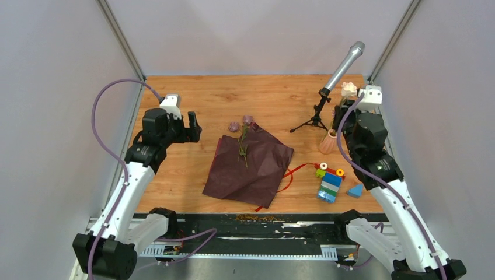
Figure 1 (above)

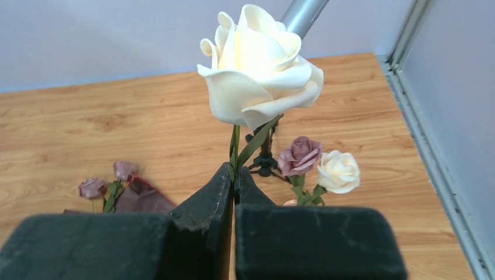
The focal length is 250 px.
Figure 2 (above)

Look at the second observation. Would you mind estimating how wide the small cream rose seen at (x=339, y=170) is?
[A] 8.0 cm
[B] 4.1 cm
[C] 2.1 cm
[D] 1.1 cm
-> B
